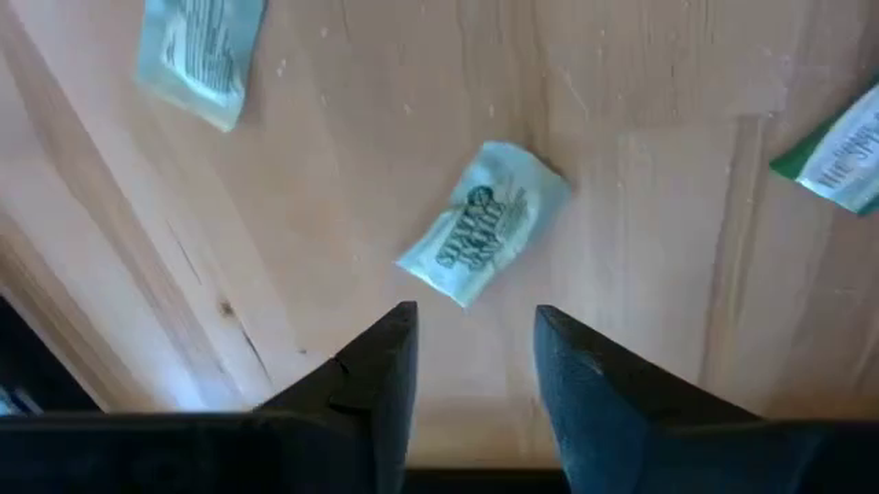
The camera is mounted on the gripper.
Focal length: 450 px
required lateral move for the green-and-white Truvia sachet at (199, 33)	left
fingertips to the green-and-white Truvia sachet at (199, 33) along approach axis	4.7 cm
up/down move to align with the green-and-white Truvia sachet at (199, 33) (tool frame)	up: 7.2 cm
